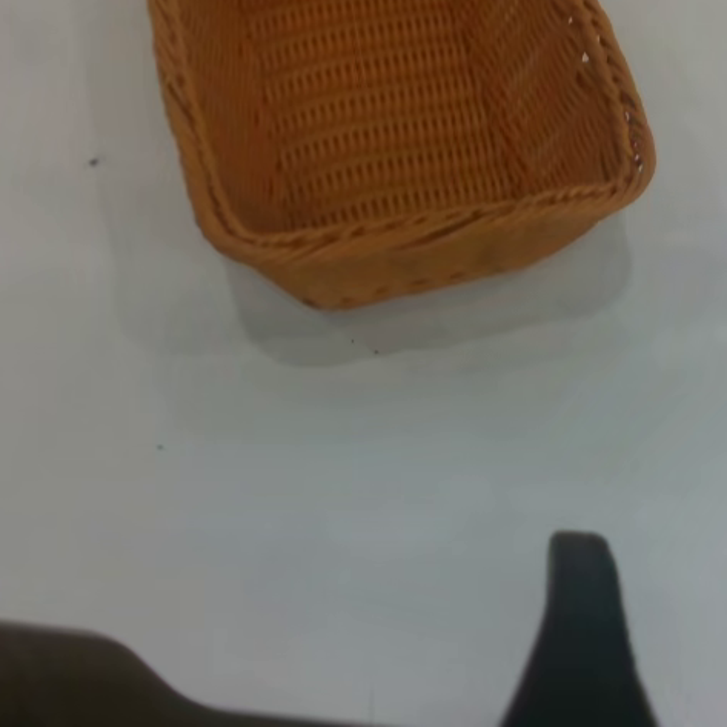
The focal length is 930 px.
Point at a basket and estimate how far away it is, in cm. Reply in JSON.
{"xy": [386, 143], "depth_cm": 49.7}
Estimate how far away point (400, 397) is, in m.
0.45
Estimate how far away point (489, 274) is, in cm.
46.1
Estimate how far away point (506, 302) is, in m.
0.47
